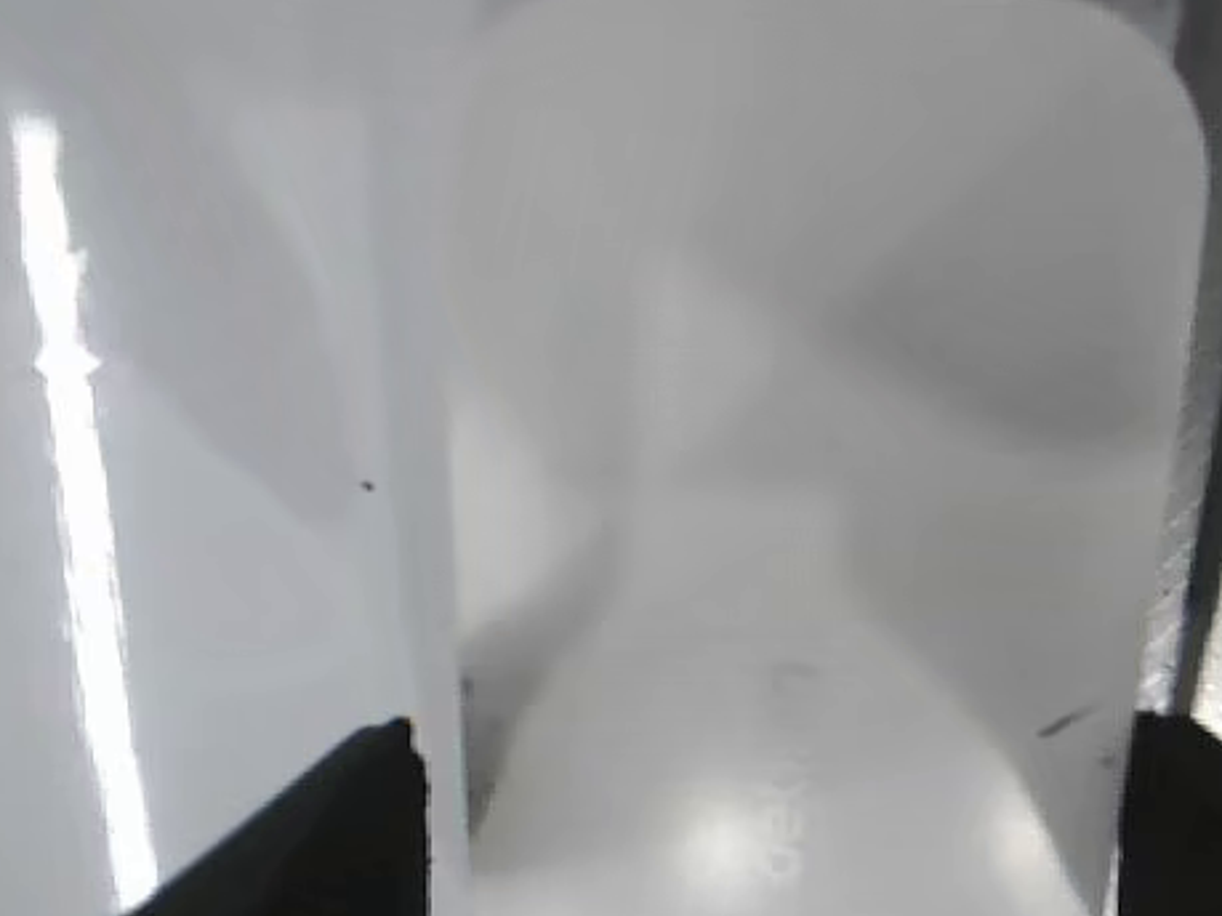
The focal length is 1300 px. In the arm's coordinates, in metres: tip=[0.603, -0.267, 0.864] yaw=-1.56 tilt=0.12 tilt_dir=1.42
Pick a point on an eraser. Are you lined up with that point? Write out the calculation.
Eraser: at (813, 605)
Going straight down, the gripper lands at: (765, 803)
Error right in the image ≈ 0.004 m
Error up in the image ≈ 0.024 m
Image right, in the arm's axes = (cos(yaw), sin(yaw)) = (cos(-1.56), sin(-1.56)) = (0.011, -1.000)
Image up, in the arm's axes = (-sin(yaw), cos(yaw)) = (1.000, 0.011)
Move = error right × image right + error up × image up = 0.004 × (0.011, -1.000) + 0.024 × (1.000, 0.011) = (0.024, -0.004) m
New position = tip + move = (0.603, -0.267) + (0.024, -0.004) = (0.627, -0.271) m
Distance to move = √(0.024² + (-0.004)²) = 0.024 m
Lined up (within 0.02 m)? 0.024 ≥ 0.02, so no
